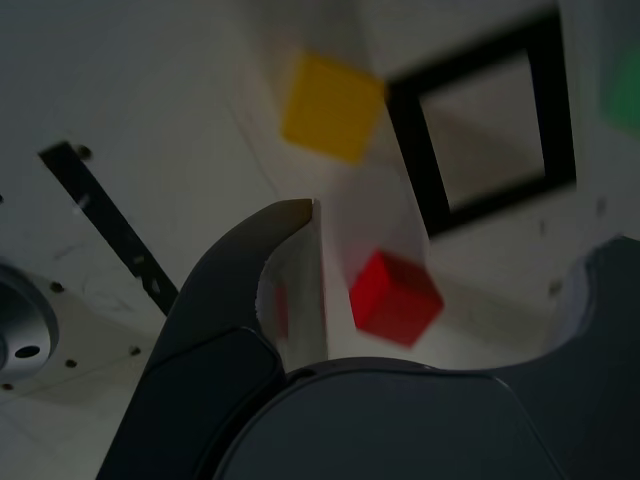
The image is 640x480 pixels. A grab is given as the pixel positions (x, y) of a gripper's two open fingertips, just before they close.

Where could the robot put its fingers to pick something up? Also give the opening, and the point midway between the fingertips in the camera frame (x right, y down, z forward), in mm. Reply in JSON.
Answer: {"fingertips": [[342, 323], [445, 269]], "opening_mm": 80, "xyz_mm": [52, 39, 269]}

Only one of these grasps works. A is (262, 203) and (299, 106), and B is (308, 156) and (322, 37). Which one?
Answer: B

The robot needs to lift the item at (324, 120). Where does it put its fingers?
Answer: [[269, 82], [383, 122]]

